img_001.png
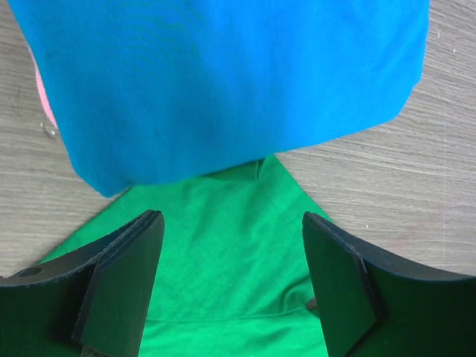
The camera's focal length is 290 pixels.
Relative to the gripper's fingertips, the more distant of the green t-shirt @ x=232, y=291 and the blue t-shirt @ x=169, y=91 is the green t-shirt.
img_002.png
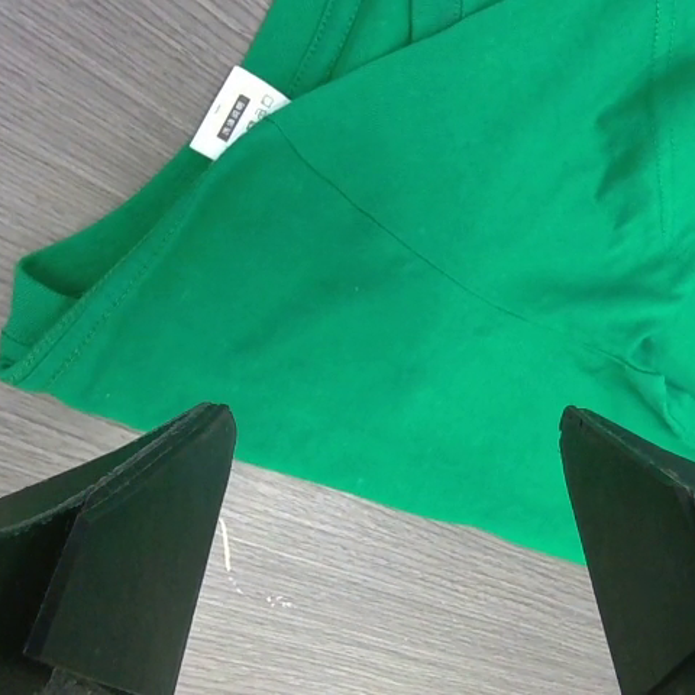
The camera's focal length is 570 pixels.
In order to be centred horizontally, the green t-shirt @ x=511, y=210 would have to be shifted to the left.
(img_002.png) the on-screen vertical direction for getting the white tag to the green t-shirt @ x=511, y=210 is down
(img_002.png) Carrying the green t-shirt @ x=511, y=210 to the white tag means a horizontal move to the left in the frame.
